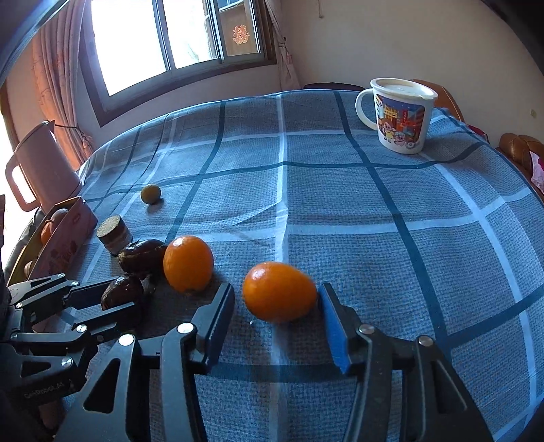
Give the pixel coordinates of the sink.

I can't answer that: there isn't a sink in the photo.

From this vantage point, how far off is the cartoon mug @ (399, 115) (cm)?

Estimated at 19.9 centimeters.

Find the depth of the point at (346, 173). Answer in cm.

The depth is 21.5 centimeters.

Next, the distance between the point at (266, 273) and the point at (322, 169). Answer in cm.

Just about 16.2 centimeters.

